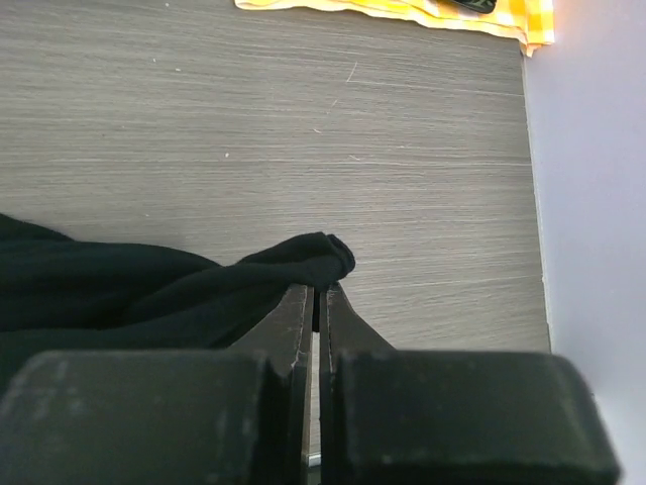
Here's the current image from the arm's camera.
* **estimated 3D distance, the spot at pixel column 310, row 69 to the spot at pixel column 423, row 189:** 6.9 in
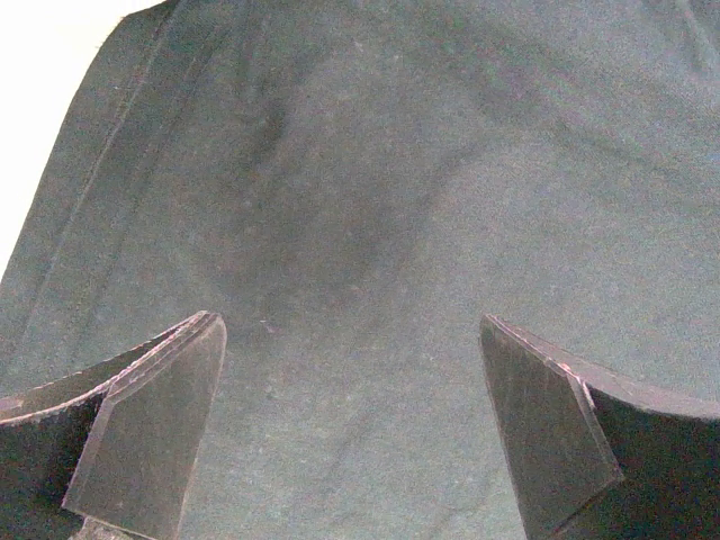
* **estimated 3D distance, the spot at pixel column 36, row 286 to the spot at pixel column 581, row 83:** 9.8 in
